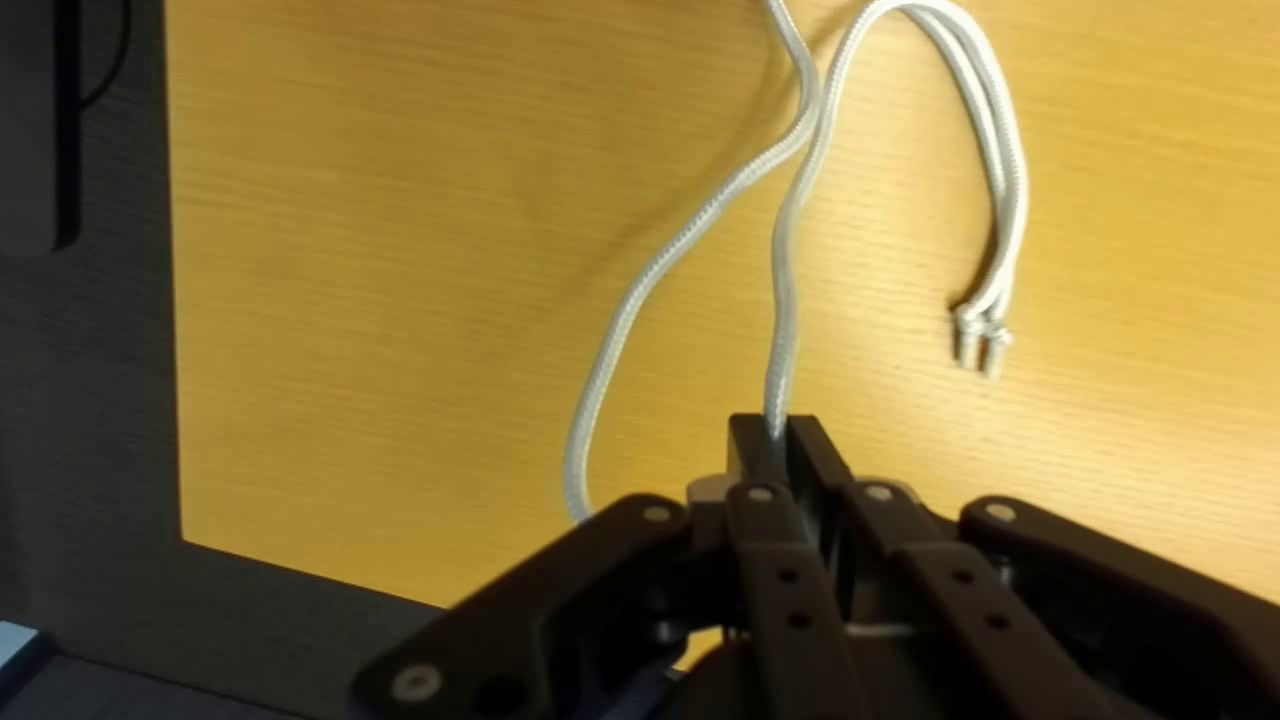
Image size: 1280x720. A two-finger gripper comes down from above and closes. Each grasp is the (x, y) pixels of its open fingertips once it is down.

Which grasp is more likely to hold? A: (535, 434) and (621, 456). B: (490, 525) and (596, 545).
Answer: A

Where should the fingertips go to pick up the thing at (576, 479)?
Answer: [[548, 432], [613, 447]]

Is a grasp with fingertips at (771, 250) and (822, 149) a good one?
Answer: Yes

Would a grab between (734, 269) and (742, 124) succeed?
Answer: No

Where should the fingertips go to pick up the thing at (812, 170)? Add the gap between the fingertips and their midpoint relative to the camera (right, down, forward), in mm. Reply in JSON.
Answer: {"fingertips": [[758, 269], [836, 126]], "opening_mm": 63, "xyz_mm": [60, -65, 291]}

